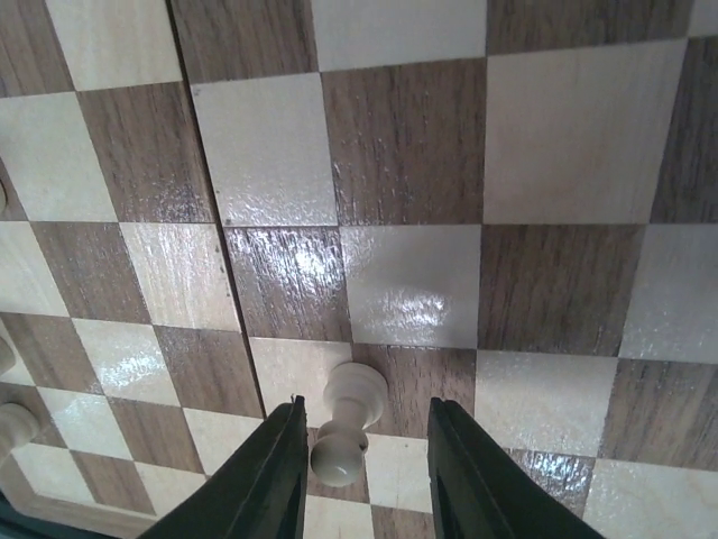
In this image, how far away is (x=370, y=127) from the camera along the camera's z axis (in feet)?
0.275

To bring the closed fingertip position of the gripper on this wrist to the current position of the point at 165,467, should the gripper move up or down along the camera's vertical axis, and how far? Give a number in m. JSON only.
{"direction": "down", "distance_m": 0.036}

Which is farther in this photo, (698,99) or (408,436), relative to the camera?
(408,436)

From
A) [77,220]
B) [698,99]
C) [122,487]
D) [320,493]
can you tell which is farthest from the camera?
[122,487]

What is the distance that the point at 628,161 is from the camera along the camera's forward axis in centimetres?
7.6

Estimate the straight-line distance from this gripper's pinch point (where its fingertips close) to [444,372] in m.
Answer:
0.024

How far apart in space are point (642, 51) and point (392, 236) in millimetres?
53

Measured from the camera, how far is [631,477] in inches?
4.25

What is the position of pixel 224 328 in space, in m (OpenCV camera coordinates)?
(-0.034, 0.015, 0.116)

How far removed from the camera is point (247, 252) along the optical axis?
10.3cm

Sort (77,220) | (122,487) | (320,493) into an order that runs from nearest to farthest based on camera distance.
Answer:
(77,220) → (320,493) → (122,487)

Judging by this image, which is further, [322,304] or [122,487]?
[122,487]

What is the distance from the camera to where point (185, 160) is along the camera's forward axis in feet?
0.316

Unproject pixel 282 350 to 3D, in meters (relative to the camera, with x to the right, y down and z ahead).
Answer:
(-0.019, 0.021, 0.115)

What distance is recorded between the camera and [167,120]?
93 mm

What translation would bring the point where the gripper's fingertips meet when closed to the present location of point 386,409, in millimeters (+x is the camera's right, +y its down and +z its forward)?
(6, 3, 20)

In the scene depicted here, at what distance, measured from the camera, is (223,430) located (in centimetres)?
13.6

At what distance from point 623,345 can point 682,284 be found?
0.055ft

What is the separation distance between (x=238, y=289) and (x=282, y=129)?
4.1cm

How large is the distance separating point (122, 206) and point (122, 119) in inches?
0.83

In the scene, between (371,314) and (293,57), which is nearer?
(293,57)

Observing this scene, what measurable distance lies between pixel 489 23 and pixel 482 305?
54 mm

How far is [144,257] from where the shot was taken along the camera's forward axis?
11.2 cm

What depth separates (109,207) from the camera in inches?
4.24

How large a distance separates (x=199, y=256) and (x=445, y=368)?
66 millimetres

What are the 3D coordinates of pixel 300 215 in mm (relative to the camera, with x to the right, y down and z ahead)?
(-12, -12, 96)

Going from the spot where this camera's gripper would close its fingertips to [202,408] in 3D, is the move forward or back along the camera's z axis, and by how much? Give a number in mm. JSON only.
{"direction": "forward", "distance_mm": 38}
